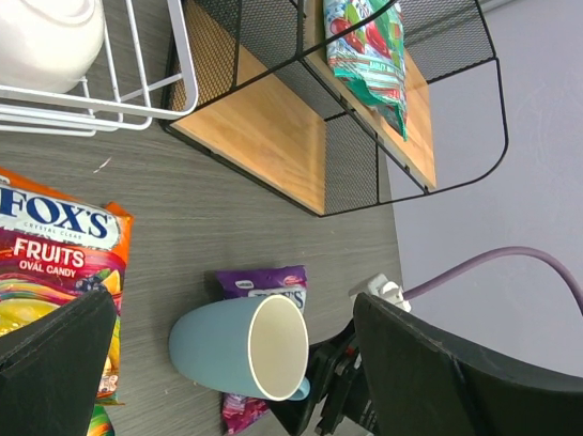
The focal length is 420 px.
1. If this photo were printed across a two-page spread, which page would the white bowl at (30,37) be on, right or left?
left
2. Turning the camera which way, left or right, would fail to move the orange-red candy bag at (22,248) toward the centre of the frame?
right
